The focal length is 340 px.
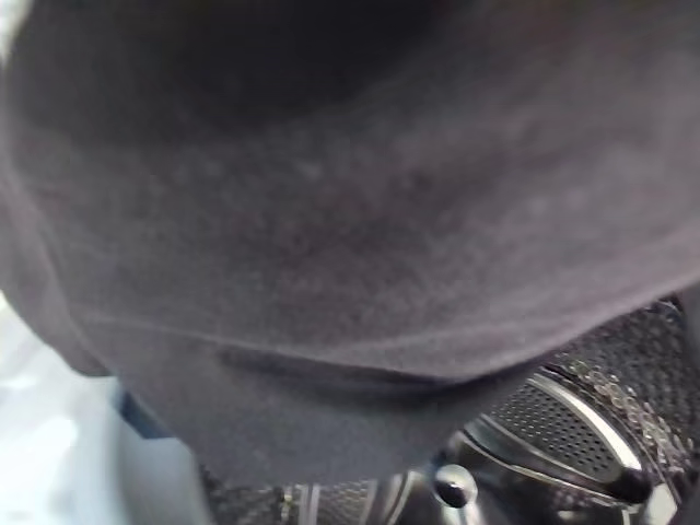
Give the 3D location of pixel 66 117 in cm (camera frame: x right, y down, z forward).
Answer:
(-5.6, -3.1, 6.5)

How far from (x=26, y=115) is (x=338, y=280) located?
0.223 ft

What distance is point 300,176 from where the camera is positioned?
69 millimetres

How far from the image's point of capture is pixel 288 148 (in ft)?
0.217

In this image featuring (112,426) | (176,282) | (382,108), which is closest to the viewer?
(382,108)

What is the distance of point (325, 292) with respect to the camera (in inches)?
3.14

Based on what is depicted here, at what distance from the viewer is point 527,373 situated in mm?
88

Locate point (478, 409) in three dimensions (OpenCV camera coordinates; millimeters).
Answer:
(31, 34, 89)

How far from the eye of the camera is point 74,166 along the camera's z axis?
71 mm

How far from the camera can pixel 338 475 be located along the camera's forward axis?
0.312 ft

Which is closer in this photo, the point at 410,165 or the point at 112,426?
the point at 410,165

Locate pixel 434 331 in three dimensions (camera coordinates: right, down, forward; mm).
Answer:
(17, 12, 76)

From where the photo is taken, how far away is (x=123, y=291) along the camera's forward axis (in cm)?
8.7

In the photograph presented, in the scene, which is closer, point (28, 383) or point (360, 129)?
point (360, 129)

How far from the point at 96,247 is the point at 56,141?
0.96 inches

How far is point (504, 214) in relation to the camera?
0.063 metres

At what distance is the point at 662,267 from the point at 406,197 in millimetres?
52

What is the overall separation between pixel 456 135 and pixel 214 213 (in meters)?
0.051

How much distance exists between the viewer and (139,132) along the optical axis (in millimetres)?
66

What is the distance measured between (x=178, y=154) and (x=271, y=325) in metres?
0.042

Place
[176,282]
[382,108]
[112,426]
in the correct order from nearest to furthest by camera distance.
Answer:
1. [382,108]
2. [176,282]
3. [112,426]

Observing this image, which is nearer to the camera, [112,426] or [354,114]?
[354,114]

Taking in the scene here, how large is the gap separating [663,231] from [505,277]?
0.027 meters
